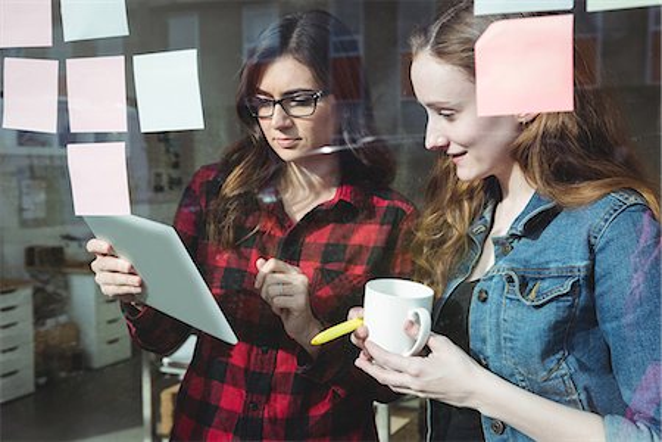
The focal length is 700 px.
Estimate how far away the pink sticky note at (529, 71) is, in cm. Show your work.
Endpoints: (524, 18), (524, 115)
True size ≈ 11.4 cm
Size in the image = 115 − 18 = 97 px
Distance from the camera = focal length × true size / size in the image = 700 × 11.4 / 97 = 82.3 cm
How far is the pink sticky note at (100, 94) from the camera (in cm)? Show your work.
Endpoints: (96, 57), (96, 133)
True size ≈ 11.5 cm
Size in the image = 133 − 57 = 76 px
Distance from the camera = focal length × true size / size in the image = 700 × 11.5 / 76 = 105.9 cm
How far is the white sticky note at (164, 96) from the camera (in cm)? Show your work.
Endpoints: (164, 51), (172, 132)
True size ≈ 11.8 cm
Size in the image = √((172 − 164)² + (132 − 51)²) = 81 px
Distance from the camera = focal length × true size / size in the image = 700 × 11.8 / 81 = 102.0 cm
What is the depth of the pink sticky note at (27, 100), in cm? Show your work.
Endpoints: (30, 58), (30, 131)
True size ≈ 11.5 cm
Size in the image = 131 − 58 = 73 px
Distance from the camera = focal length × true size / size in the image = 700 × 11.5 / 73 = 110.3 cm
